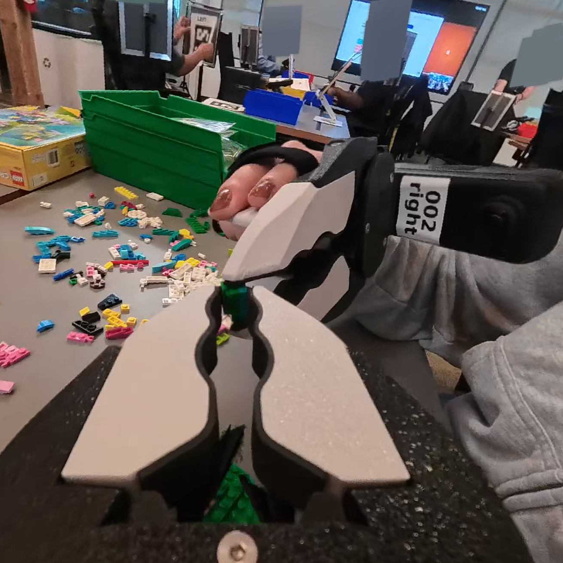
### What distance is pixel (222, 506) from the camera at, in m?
Estimated at 0.191 meters.

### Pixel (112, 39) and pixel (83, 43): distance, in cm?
approx 265.7 centimeters

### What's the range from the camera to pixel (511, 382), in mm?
I'd say 263 millimeters.

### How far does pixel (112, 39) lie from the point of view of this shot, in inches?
I'd say 67.2 inches.

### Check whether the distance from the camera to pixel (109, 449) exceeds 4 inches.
No.

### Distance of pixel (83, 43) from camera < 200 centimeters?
No.

